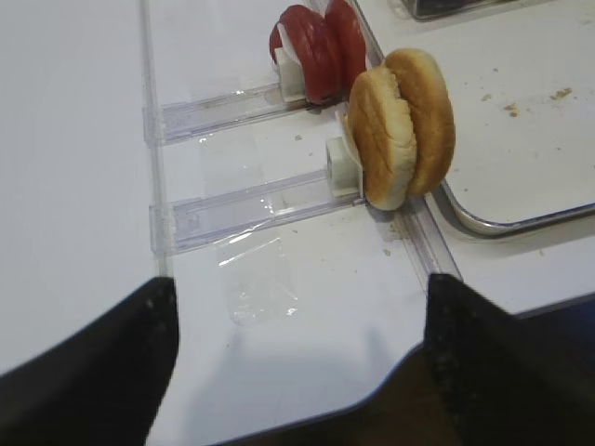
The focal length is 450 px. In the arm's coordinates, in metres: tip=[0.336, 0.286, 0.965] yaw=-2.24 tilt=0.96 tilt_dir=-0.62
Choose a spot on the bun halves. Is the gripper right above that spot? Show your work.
Bun halves: at (401, 126)
Spot straight below the gripper: (318, 410)
Offset right in the picture ≈ 0.052 m
Offset up in the picture ≈ 0.128 m
Picture right, in the arm's axes = (cos(yaw), sin(yaw)) = (cos(-2.24), sin(-2.24)) = (-0.620, -0.784)
Picture up, in the arm's axes = (-sin(yaw), cos(yaw)) = (0.784, -0.620)
Move = offset right × picture right + offset up × picture up = 0.052 × (-0.620, -0.784) + 0.128 × (0.784, -0.620) = (0.068, -0.120) m
Target = tip + move = (0.336, 0.286) + (0.068, -0.120) = (0.404, 0.166) m
Length of the move = √(0.068² + (-0.120)²) = 0.138 m
Lined up (within 0.02 m)? 0.138 ≥ 0.02, so no
